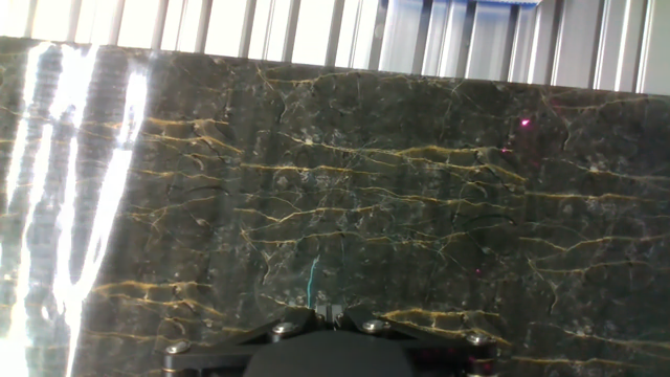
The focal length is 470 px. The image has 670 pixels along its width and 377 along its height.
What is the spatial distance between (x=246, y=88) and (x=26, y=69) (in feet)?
0.663

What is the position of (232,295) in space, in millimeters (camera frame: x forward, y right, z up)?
(428, -95, -101)

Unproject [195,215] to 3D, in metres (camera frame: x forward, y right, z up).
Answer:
(0.431, -0.130, -0.028)

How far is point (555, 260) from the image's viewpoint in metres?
0.427

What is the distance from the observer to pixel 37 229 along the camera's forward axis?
0.429 m

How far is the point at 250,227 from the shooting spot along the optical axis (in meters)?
0.430

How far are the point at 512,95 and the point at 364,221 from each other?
0.177 m

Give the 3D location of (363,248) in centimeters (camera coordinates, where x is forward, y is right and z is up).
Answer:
(42.9, 2.3, -5.9)

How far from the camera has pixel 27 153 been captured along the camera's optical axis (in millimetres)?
432

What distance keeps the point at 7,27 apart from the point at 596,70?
21.49 inches

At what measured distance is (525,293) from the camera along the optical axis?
426 mm

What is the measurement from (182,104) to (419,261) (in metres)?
0.259

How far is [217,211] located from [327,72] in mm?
161

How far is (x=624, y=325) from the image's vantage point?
42.5 cm

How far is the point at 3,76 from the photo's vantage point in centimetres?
43.4

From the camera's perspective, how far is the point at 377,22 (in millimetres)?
439

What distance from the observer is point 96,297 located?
1.403 ft

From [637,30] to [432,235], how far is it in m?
0.268
